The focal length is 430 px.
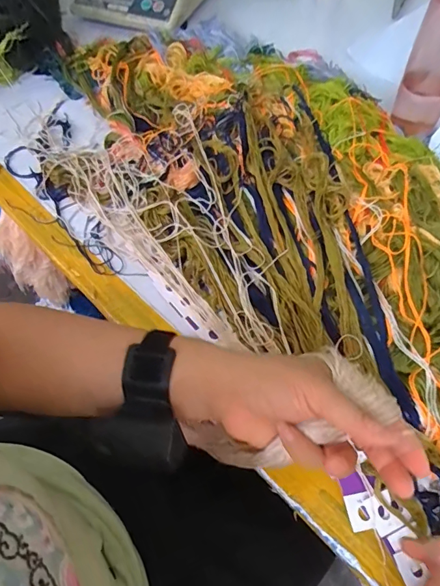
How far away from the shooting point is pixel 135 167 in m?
0.580

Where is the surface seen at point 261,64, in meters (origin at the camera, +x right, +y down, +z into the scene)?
(0.055, -0.305, 0.633)

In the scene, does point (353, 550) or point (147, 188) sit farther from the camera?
point (147, 188)

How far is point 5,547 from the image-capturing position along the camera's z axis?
20.4cm

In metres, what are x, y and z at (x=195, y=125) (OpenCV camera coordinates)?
(-0.032, -0.204, 0.568)

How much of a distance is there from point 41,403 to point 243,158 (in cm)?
35.4

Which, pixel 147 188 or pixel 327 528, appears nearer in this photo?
pixel 327 528

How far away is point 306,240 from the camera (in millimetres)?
478

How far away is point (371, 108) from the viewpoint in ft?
1.804

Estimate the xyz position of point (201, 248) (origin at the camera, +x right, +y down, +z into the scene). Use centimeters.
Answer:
(-2.2, -4.8, 49.7)

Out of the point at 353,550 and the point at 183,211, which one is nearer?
the point at 353,550

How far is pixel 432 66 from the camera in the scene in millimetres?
609

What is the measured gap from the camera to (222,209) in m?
0.511

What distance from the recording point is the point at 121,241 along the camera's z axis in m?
0.530

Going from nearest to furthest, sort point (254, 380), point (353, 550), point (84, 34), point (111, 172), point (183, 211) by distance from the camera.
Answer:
1. point (254, 380)
2. point (353, 550)
3. point (183, 211)
4. point (111, 172)
5. point (84, 34)

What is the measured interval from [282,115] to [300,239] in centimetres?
17.3

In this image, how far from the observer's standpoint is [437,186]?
47.9 cm

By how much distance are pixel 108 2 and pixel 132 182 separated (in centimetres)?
39.3

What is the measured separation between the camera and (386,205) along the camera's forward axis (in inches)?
18.43

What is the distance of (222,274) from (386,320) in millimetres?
174

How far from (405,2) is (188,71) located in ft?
1.508

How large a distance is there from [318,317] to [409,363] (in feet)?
0.311

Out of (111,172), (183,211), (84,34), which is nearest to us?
(183,211)
